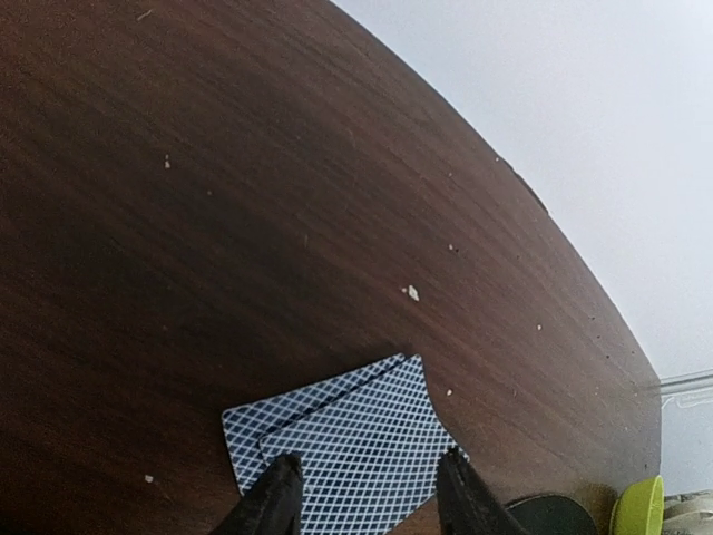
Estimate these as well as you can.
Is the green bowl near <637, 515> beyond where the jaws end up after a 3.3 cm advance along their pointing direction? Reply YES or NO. YES.
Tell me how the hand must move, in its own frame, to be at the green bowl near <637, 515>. Right by 28.1 cm, down by 24.9 cm, forward by 8.0 cm.
